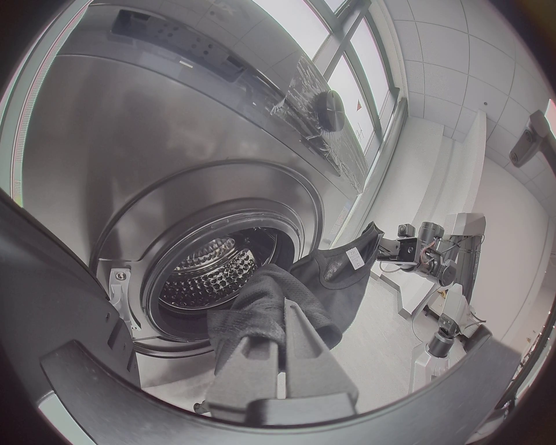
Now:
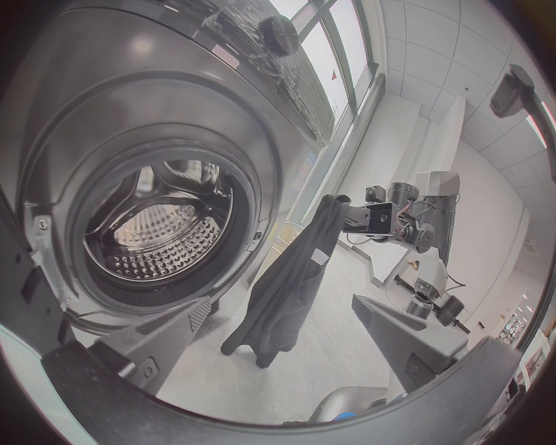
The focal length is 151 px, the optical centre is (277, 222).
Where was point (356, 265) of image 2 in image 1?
[384, 295]
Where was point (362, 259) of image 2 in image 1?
[390, 288]
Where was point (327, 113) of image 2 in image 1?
[362, 164]
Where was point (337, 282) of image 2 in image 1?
[364, 314]
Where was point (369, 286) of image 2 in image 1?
[397, 318]
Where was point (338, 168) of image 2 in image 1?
[366, 196]
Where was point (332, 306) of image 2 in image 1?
[357, 339]
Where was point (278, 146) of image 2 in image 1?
[322, 204]
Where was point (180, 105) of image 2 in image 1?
[253, 186]
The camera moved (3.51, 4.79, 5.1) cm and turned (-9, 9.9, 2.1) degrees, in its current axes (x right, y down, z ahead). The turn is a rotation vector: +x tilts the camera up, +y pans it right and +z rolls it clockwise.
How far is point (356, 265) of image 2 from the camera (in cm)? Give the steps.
Same point in image 1: (384, 295)
Lens distortion: too large to triangulate
Estimated depth ≈ 197.7 cm
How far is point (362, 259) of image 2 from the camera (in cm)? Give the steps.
Same point in image 1: (390, 288)
Lens distortion: too large to triangulate
Estimated depth ≈ 235.4 cm
